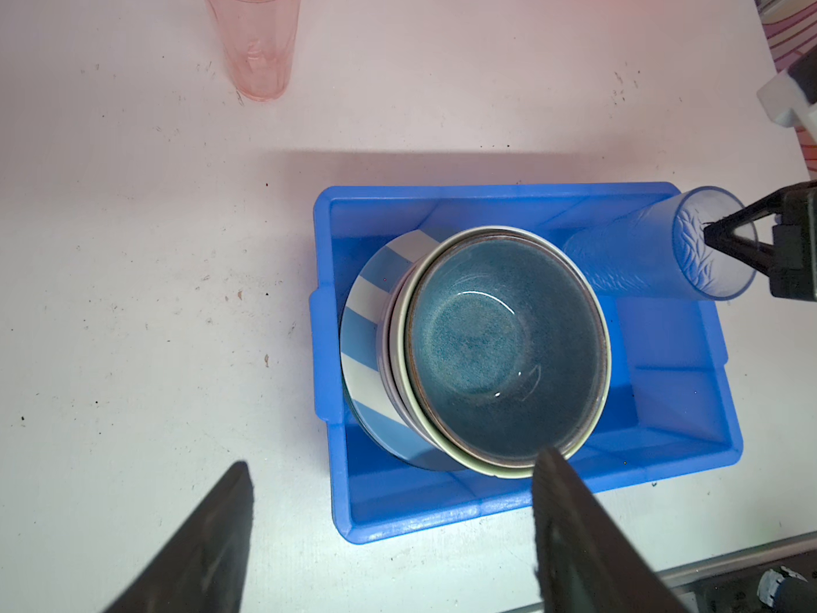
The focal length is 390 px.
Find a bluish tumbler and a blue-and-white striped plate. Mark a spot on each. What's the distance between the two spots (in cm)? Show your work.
Bluish tumbler: pixel (643, 253), depth ≈ 34.7 cm
Blue-and-white striped plate: pixel (369, 295), depth ≈ 34.9 cm
Difference in the image plane ≈ 24.6 cm
Depth difference = 34.9 − 34.7 = 0.2 cm
Total distance = √(difference in the image plane² + depth difference²) = √(24.6² + 0.2²) = 24.6 cm
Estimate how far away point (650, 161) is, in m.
0.515
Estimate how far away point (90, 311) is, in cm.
34.7
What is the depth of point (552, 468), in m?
0.087
